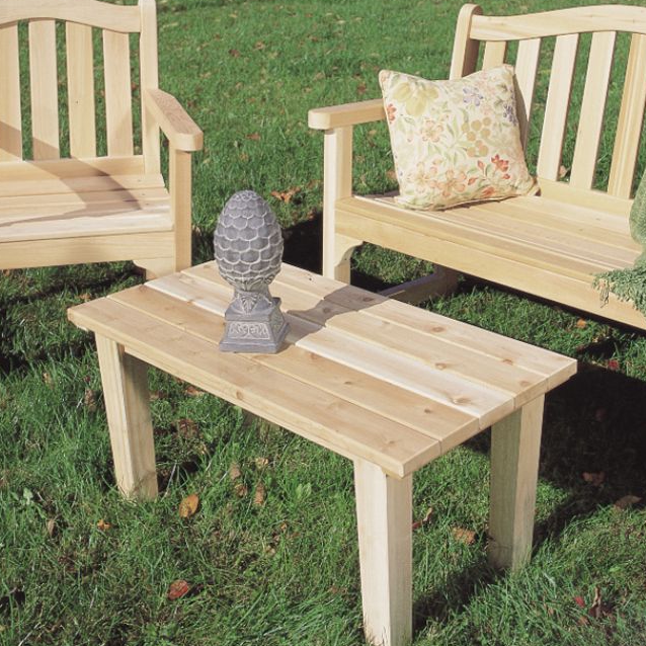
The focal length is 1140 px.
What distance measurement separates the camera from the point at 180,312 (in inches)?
113

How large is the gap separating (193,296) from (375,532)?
913mm

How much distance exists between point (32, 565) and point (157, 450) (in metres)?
0.59

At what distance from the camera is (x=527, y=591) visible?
2.62 m

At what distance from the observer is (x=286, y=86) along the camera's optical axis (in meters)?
7.09

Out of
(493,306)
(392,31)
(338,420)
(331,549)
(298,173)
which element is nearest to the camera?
(338,420)

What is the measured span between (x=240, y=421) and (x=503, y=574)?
0.97m

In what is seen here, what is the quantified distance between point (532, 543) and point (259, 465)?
82 cm

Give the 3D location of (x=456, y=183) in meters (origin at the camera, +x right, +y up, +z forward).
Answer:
(0.44, 0.46, 3.75)

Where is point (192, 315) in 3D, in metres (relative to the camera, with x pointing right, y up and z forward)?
(-0.32, 0.02, 2.84)

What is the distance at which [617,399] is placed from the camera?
3561 mm

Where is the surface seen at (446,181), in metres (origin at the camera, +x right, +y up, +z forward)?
(0.41, 0.47, 3.74)

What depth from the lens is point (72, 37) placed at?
13.1 feet

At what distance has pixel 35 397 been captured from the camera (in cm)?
349

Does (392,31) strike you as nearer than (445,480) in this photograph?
No

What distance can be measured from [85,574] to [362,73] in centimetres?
523

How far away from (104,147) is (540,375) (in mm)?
4321

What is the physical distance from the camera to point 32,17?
3.96 metres

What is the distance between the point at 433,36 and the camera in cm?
849

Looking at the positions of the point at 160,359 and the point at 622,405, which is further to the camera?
the point at 622,405

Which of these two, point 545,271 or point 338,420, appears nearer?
point 338,420

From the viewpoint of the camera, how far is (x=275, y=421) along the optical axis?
240 cm

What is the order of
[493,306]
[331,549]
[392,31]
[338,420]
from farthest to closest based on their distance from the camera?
1. [392,31]
2. [493,306]
3. [331,549]
4. [338,420]
